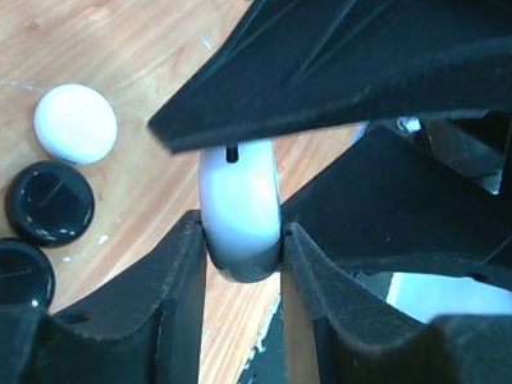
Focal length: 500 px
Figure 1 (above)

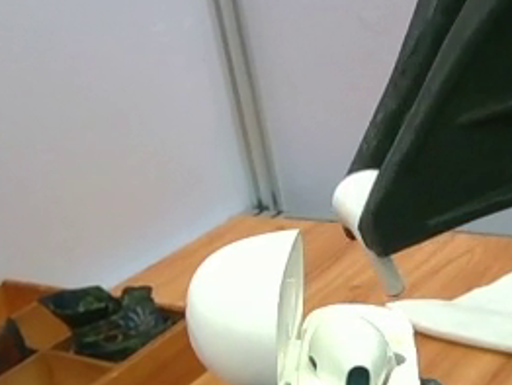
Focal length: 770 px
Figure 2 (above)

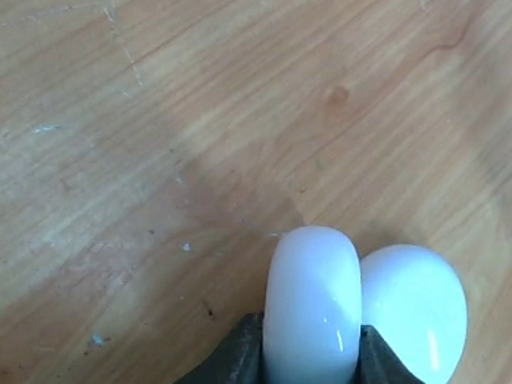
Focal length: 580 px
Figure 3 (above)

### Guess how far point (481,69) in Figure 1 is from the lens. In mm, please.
90 mm

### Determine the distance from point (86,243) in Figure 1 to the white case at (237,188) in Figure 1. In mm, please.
204 mm

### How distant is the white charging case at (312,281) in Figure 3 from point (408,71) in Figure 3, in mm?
99 mm

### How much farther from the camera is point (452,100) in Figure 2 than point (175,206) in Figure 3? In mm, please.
43 mm

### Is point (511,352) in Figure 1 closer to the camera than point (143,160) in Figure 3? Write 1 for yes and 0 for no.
1

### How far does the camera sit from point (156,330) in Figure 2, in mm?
596 mm

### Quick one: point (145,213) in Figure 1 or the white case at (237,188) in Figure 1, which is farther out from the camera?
Point (145,213) in Figure 1

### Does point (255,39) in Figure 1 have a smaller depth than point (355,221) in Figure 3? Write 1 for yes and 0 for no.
1

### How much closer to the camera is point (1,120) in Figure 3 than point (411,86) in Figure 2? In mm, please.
81 mm

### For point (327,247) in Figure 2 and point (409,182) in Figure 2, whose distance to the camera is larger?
Point (327,247) in Figure 2

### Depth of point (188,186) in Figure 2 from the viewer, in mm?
963 mm

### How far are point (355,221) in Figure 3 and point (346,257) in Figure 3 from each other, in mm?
52 mm

